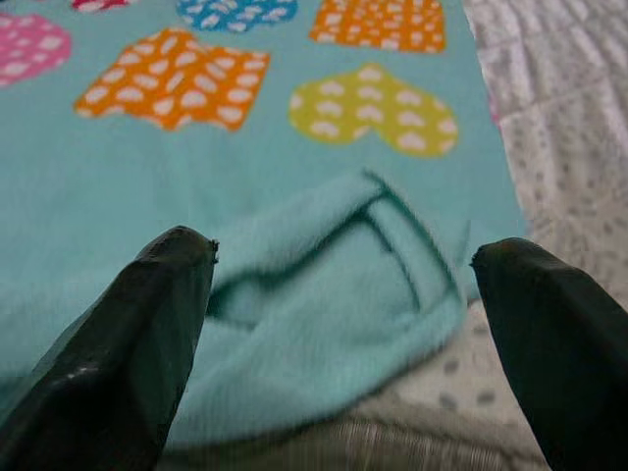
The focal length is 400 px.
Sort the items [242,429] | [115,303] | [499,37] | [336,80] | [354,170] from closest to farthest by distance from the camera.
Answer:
[115,303]
[242,429]
[354,170]
[336,80]
[499,37]

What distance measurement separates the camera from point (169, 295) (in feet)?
0.233

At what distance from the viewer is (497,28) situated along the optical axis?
1.430 feet

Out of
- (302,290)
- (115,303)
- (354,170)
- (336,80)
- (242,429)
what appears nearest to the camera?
(115,303)

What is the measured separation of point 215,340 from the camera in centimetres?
16.6

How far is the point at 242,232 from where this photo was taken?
193 millimetres

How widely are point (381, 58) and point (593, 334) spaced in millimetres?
352

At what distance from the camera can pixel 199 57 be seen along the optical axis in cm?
34.1

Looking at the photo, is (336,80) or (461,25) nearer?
(336,80)

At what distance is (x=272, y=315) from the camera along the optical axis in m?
0.175

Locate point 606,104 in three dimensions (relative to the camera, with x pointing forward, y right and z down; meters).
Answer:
(0.340, 0.248, -0.109)

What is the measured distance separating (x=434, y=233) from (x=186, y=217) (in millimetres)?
137

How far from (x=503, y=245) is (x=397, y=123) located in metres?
0.223

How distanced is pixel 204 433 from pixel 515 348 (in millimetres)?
122

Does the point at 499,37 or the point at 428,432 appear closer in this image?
the point at 428,432

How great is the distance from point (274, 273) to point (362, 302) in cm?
4.3

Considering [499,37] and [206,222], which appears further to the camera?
[499,37]

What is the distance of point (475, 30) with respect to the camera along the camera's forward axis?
428 millimetres

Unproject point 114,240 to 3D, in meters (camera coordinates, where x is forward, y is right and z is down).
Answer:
(0.206, -0.103, 0.004)

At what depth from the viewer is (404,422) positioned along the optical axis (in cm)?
15.9

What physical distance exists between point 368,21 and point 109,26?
0.260 metres

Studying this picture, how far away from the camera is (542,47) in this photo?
0.411 metres

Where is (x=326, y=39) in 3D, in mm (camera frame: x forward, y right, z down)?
(387, 11, -187)
